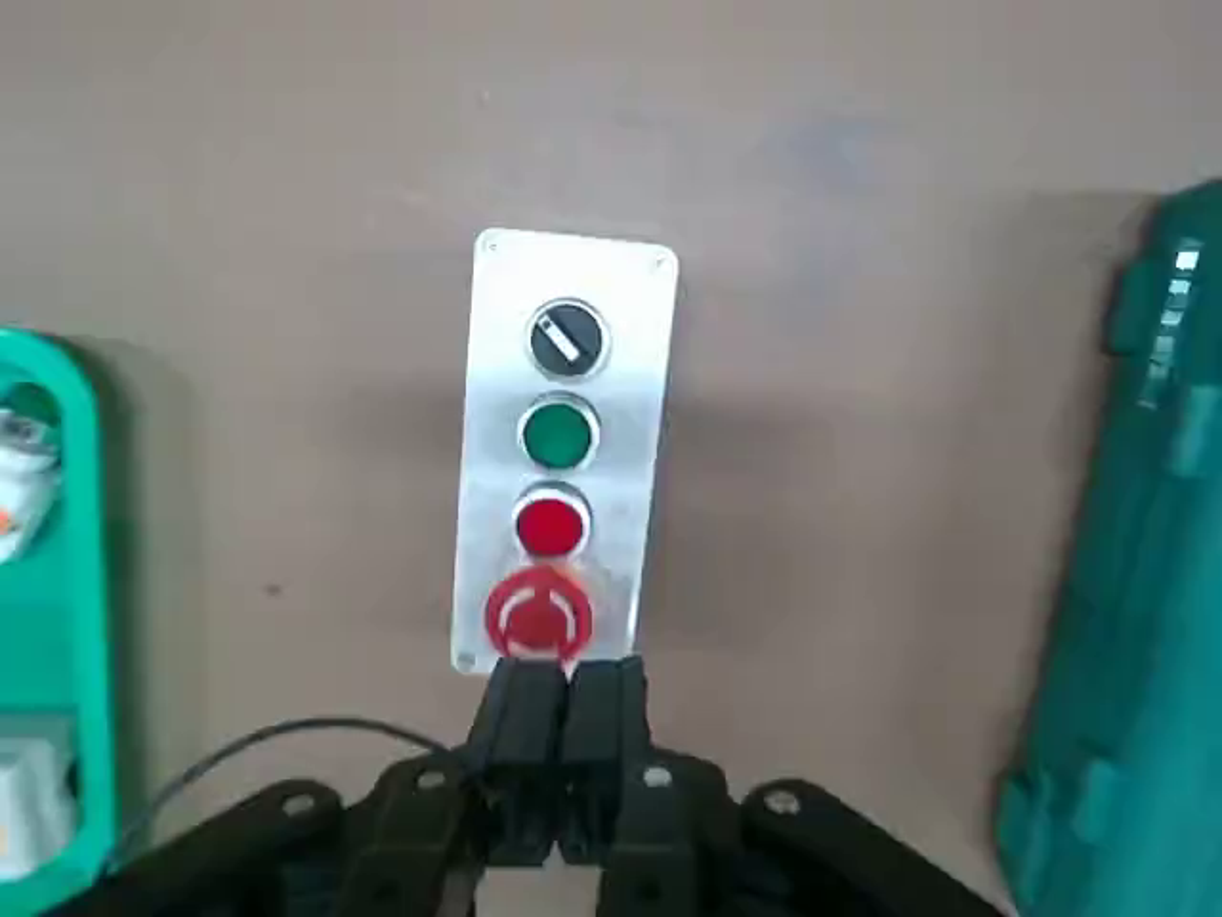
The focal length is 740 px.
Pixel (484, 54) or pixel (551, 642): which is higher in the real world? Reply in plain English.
It's pixel (551, 642).
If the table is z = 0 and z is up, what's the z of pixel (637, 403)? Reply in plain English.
It's 0.067 m up.
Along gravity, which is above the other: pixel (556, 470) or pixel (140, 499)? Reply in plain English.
Pixel (556, 470) is higher.
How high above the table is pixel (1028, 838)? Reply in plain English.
It's 0.035 m up.
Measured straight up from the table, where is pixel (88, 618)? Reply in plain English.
It's 0.025 m up.
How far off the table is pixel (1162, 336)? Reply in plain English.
Its height is 0.035 m.
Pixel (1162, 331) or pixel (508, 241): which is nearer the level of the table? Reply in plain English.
Pixel (1162, 331) is lower.
